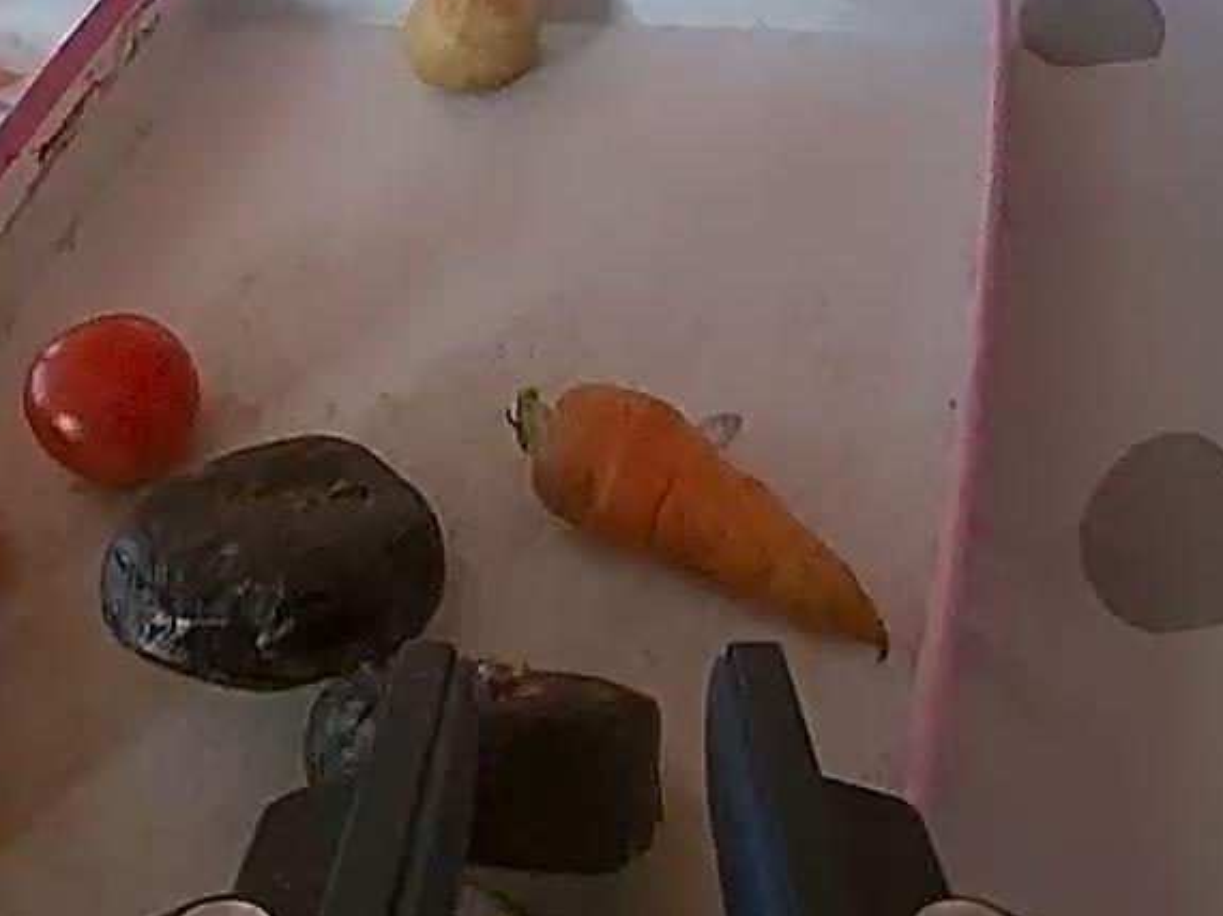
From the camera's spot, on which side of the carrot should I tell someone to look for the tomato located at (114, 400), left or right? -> left
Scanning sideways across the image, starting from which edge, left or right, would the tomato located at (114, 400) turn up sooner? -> left
